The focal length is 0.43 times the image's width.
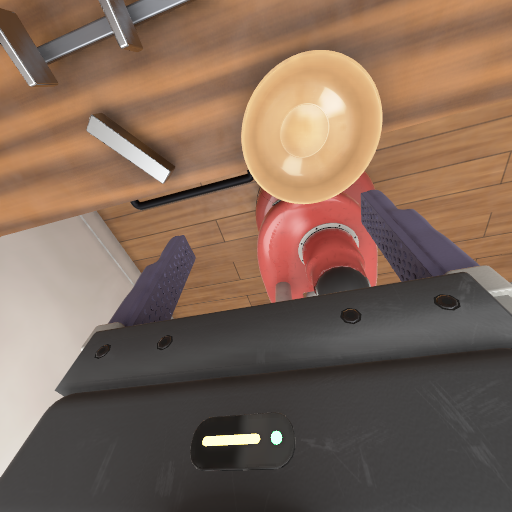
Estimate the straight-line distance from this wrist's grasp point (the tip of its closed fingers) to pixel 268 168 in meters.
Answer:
0.13

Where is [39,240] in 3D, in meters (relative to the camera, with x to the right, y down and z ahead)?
(-0.800, -0.057, 0.877)

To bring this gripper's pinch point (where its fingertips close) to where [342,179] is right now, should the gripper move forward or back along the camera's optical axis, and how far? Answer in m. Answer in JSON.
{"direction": "forward", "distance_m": 0.092}

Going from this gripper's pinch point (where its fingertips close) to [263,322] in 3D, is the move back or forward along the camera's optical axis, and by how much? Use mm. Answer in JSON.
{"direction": "back", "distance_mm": 89}

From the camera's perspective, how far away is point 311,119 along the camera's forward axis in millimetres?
243

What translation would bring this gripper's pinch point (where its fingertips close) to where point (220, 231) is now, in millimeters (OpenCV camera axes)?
(-184, -103, 1020)

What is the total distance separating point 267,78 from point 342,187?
118 millimetres

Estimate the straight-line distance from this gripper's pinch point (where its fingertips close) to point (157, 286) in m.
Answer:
0.07

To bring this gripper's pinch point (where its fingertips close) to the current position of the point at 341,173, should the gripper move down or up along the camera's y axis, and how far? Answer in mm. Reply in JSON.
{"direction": "up", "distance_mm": 69}

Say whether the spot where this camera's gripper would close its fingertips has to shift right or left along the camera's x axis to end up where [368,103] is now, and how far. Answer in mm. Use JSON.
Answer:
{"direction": "right", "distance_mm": 88}

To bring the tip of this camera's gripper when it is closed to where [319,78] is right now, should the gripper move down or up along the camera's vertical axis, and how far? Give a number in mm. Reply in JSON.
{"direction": "up", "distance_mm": 143}

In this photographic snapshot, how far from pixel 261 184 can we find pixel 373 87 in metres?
0.12

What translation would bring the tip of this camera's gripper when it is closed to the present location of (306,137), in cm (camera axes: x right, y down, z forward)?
(4.5, -10.9, 10.1)

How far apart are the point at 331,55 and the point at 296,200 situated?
118 millimetres

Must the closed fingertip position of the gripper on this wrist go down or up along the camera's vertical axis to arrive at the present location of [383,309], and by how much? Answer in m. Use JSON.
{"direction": "down", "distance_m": 0.030}

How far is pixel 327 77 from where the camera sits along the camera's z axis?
212 mm

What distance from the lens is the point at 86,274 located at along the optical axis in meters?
1.04

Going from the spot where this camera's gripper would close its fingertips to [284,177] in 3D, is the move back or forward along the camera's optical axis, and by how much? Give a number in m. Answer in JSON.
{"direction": "forward", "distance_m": 0.115}

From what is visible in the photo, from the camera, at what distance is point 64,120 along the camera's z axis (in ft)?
0.86

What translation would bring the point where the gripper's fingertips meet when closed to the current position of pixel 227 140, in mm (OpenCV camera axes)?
(-41, -111, 114)
